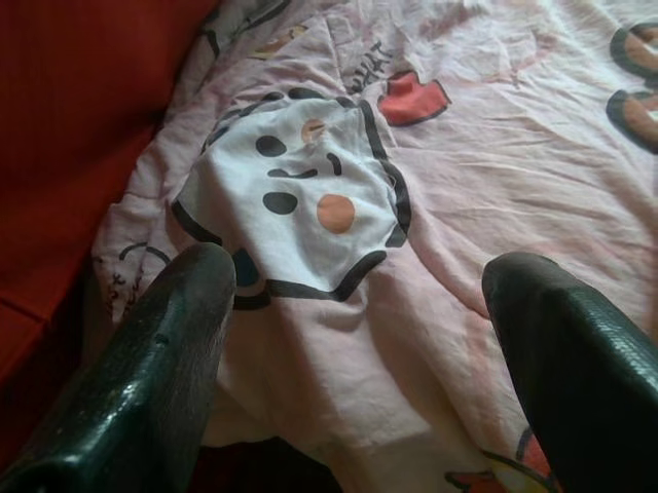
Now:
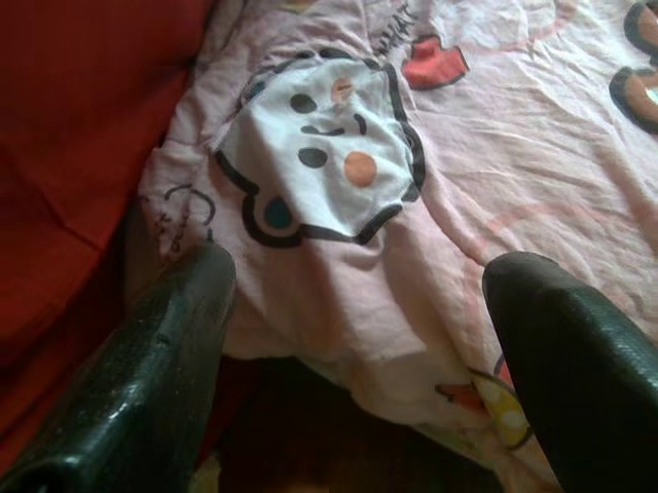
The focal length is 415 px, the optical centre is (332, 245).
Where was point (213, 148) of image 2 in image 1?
[171, 199]
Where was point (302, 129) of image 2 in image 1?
[269, 173]
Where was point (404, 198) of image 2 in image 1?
[388, 243]
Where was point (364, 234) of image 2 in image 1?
[343, 288]
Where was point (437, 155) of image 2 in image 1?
[424, 193]
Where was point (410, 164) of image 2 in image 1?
[393, 205]
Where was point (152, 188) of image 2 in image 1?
[107, 248]
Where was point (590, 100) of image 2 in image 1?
[588, 125]
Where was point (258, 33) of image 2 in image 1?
[227, 81]
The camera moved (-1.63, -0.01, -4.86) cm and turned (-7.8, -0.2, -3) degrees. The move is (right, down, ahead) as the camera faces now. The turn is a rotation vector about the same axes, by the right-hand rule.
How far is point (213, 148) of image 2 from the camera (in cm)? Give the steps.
Same point in image 1: (171, 199)
Lens distortion: small
With the camera's turn undone = (171, 199) rotated by (7.8, 0.2, 3) degrees = (173, 132)
Parallax in x = 173 - 213 = -40 px
Pixels from centre = 173 - 332 = -159 px
Depth = (focal length * move right - pixels from centre * move ahead) / parallax = (415 * (-1.63) - (-159) * (-4.86)) / (-40) = (-676.45 - 772.74) / (-40) = -1449.19 / (-40) = 36.2 cm
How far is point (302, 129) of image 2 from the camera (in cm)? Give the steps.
Same point in image 1: (269, 173)
Lens distortion: small
With the camera's turn undone = (269, 173) rotated by (7.8, 0.2, 3) degrees = (274, 110)
Parallax in x = 274 - 302 = -28 px
Pixels from centre = 274 - 332 = -58 px
Depth = (focal length * move right - pixels from centre * move ahead) / parallax = (415 * (-1.63) - (-58) * (-4.86)) / (-28) = (-676.45 - 281.88) / (-28) = -958.33 / (-28) = 34.2 cm
